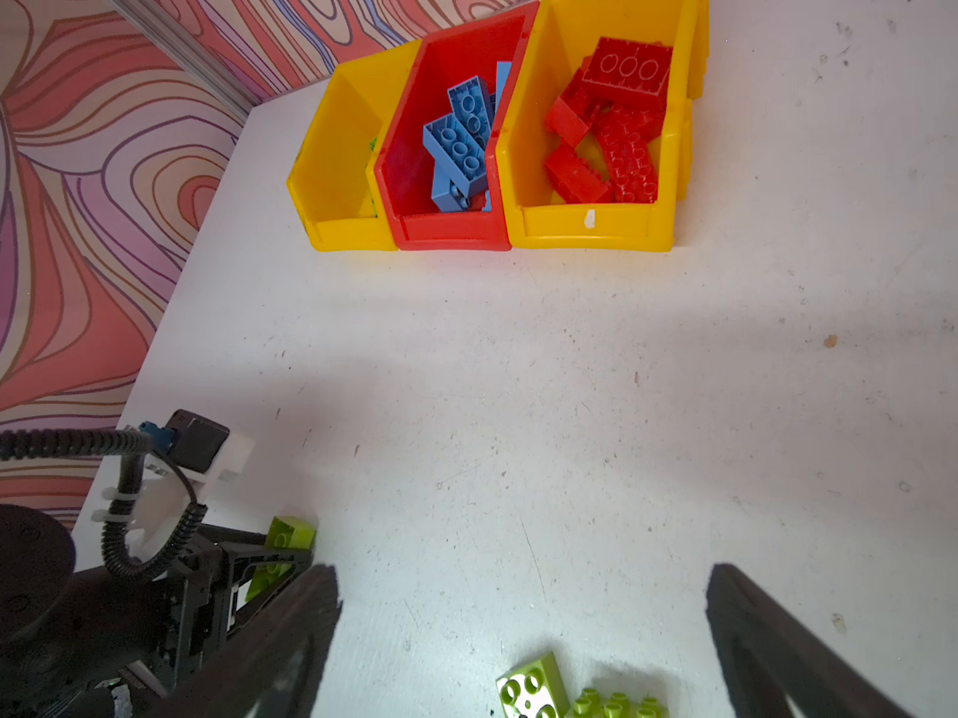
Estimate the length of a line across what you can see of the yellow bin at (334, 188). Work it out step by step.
True span ~ 18.7 cm
Edge pixels: (337, 250), (360, 58)
Span in the image = sqrt((360 - 337)**2 + (250 - 58)**2) = 193 px
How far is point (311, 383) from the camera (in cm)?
40.9
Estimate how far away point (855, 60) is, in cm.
27.7
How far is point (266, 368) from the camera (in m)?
0.448
